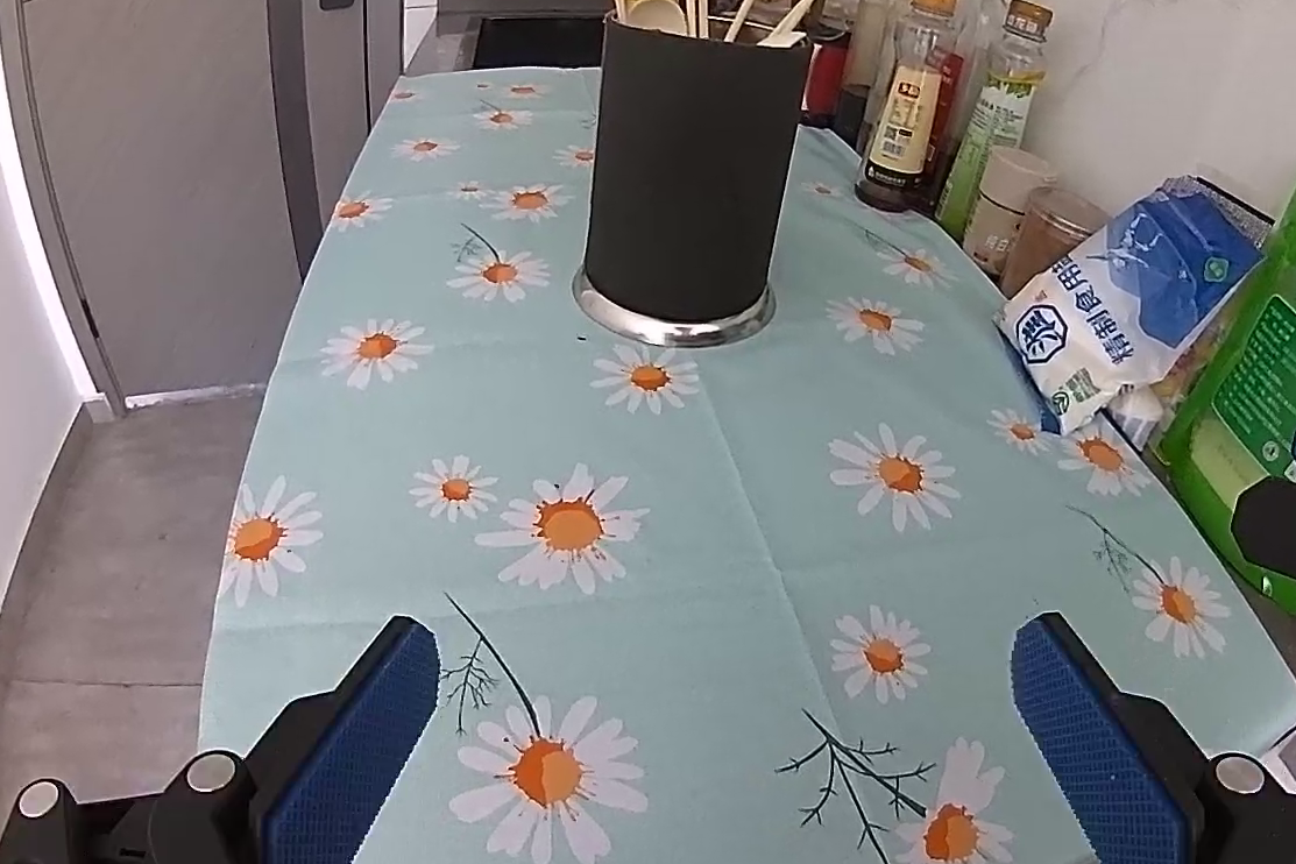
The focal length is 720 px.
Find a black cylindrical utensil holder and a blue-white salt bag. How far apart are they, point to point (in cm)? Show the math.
Black cylindrical utensil holder: pixel (687, 182), depth ≈ 33.5 cm
Blue-white salt bag: pixel (1124, 310), depth ≈ 38.6 cm
Difference in the image plane ≈ 26.3 cm
Depth difference = 38.6 − 33.5 = 5.1 cm
Total distance = √(difference in the image plane² + depth difference²) = √(26.3² + 5.1²) = 26.8 cm
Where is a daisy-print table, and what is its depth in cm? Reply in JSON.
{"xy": [728, 508], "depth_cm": 30.7}
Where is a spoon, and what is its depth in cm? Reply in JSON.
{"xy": [657, 12], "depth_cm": 34.4}
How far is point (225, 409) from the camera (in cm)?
144.1
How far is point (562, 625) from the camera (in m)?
0.251
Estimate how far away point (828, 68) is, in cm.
68.1
